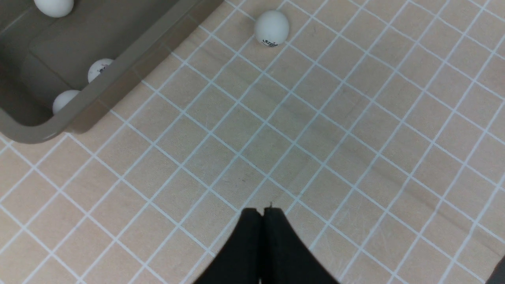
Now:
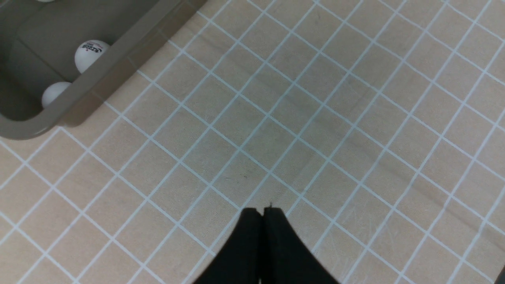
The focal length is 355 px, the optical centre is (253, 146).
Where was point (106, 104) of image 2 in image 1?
[112, 112]
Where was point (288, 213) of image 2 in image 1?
[286, 215]
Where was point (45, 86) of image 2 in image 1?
[55, 94]
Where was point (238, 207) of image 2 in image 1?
[236, 209]
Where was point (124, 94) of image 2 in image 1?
[129, 102]
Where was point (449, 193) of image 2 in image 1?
[441, 196]
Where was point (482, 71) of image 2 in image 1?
[472, 80]
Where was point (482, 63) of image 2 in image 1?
[471, 73]
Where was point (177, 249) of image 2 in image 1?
[177, 250]
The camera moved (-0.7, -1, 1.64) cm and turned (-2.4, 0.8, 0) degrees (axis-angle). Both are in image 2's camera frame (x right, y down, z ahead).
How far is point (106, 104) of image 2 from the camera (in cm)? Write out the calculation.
In image 1: (112, 112)
Lens distortion: small
With the camera's turn undone = (112, 112) rotated by (2.4, -0.8, 0) degrees = (106, 97)
Disparity in y = 97 - 104 = -7 px, too small to triangulate
Depth: about 36.2 cm
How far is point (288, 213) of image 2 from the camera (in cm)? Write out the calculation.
In image 1: (286, 215)
Lens distortion: small
With the camera's turn undone = (286, 215) rotated by (2.4, -0.8, 0) degrees = (281, 200)
Disparity in y = 200 - 213 = -13 px
Pixels from centre = 200 - 146 = 54 px
Depth = (focal length * move down - pixels from centre * move ahead) / disparity = (355 * (-1) - 54 * 1.64) / (-13) = (-355 - 88.56) / (-13) = -443.56 / (-13) = 34.1 cm
